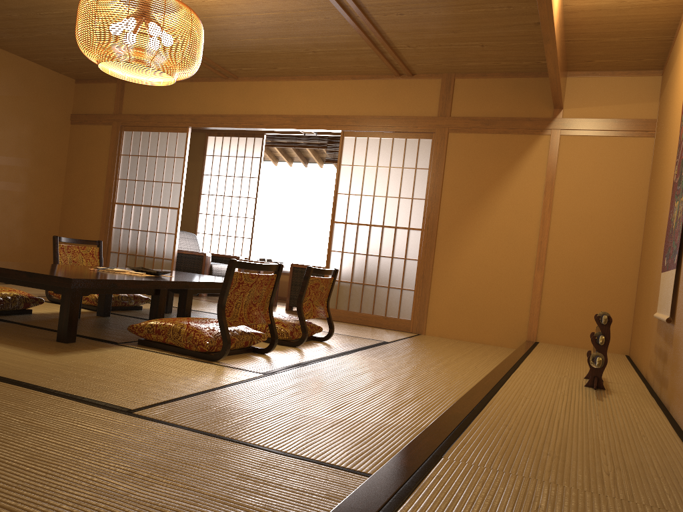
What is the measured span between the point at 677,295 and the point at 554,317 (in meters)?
2.43

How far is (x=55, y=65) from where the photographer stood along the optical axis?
690 cm

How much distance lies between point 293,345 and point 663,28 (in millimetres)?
3416

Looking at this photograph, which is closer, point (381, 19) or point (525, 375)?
point (525, 375)

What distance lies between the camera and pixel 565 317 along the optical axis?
517 cm

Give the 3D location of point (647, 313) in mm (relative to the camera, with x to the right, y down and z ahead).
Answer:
(2071, 306, 4006)

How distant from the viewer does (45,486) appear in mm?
1359

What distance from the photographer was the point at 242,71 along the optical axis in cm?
631

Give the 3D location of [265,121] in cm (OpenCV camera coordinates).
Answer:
(-82, -157, 636)

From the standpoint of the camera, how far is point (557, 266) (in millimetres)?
5205

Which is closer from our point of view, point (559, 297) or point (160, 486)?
point (160, 486)

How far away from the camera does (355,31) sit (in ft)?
15.9

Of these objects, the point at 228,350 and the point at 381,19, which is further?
the point at 381,19

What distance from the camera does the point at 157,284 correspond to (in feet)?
11.7

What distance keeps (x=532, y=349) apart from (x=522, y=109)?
2.21m

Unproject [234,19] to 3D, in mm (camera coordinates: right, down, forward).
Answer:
(-887, -2063, 4901)

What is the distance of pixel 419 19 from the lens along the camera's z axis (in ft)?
14.8

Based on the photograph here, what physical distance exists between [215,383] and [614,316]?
3758 millimetres

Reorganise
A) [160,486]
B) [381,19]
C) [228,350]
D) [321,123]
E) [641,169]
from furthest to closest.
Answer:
[321,123] > [641,169] > [381,19] > [228,350] > [160,486]

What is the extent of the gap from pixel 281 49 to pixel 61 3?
1886mm

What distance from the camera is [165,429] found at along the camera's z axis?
1.87 meters

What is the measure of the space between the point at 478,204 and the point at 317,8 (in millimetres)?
2236

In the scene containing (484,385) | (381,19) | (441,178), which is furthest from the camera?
(441,178)
